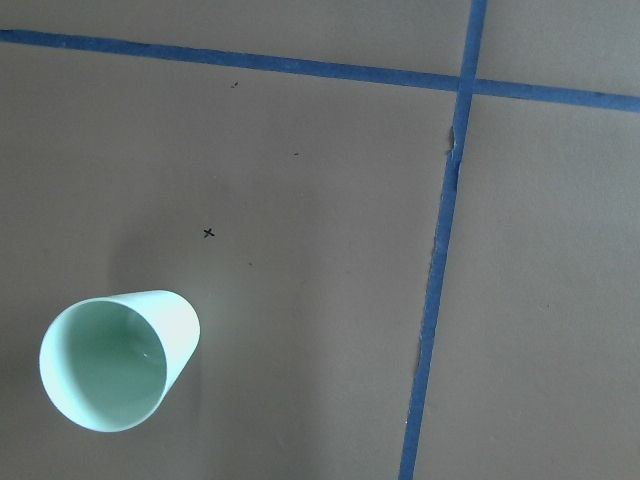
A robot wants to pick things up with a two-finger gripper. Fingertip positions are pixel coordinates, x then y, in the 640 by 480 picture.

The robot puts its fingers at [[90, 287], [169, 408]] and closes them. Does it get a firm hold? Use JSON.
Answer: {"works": true}

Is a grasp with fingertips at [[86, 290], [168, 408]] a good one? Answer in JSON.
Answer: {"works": true}

